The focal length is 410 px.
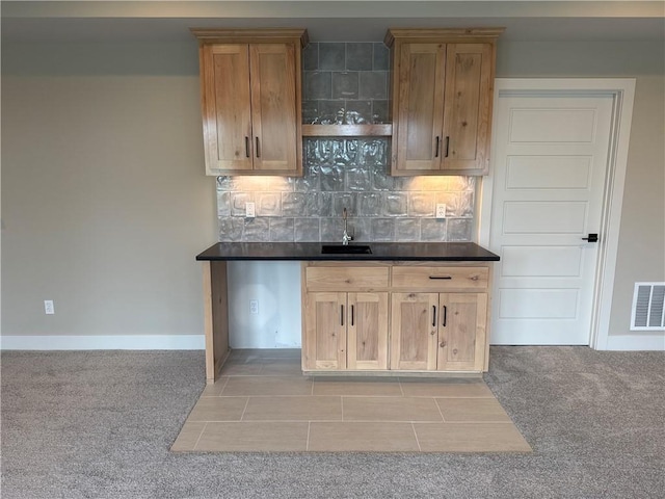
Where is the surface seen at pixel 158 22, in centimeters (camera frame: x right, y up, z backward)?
(-107, 140, -252)

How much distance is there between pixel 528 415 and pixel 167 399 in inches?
85.5

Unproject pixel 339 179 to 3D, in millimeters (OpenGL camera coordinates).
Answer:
(51, 529, -3080)

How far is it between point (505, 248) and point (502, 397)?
1201 mm

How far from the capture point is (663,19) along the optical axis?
246cm

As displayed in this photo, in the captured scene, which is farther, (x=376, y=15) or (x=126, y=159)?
(x=126, y=159)

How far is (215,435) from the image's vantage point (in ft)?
7.18

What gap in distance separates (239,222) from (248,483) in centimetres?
183

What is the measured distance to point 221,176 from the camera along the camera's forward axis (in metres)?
2.95

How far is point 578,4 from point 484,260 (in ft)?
5.30

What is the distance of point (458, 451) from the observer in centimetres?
206

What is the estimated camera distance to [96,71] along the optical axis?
295 cm

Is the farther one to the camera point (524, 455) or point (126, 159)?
point (126, 159)

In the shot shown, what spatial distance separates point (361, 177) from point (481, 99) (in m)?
0.97

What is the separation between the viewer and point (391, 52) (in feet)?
9.33

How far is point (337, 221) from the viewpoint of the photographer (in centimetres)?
312

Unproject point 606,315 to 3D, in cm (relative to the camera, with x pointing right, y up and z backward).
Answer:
(217, -52, -324)

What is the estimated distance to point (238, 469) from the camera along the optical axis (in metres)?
1.93

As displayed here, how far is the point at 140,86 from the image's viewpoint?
9.75 ft

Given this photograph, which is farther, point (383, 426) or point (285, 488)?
point (383, 426)

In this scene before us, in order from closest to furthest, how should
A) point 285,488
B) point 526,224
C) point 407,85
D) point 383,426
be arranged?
1. point 285,488
2. point 383,426
3. point 407,85
4. point 526,224

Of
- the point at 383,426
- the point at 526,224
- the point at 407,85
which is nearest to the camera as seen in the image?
the point at 383,426

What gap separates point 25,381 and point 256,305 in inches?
63.6
